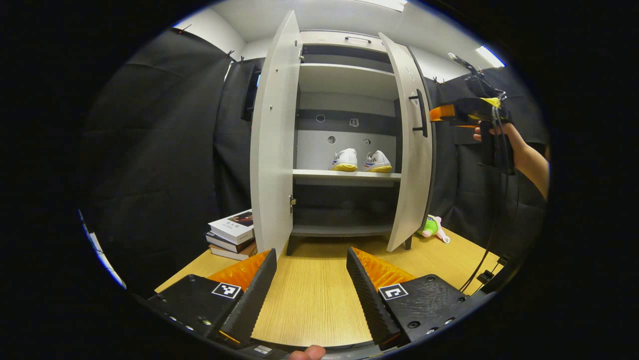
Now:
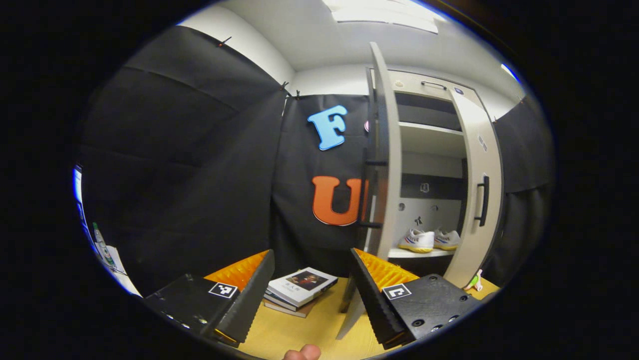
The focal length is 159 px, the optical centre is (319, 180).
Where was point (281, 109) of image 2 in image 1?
[224, 72]
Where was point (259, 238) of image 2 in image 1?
[207, 192]
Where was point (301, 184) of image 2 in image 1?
[241, 133]
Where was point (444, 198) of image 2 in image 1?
[377, 133]
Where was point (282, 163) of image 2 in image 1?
[222, 119]
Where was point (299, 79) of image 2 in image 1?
[248, 48]
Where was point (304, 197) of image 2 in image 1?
[244, 144]
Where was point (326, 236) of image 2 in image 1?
hidden
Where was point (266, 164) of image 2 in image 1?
[208, 121]
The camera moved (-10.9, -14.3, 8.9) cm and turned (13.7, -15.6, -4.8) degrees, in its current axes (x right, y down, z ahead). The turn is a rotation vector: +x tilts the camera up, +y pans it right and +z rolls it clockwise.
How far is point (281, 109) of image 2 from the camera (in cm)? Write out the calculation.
Match in image 1: (224, 72)
Lens distortion: too large to triangulate
Estimated depth ≈ 97.2 cm
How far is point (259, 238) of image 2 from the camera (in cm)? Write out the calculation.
Match in image 1: (207, 192)
Lens distortion: too large to triangulate
Estimated depth ≈ 81.9 cm
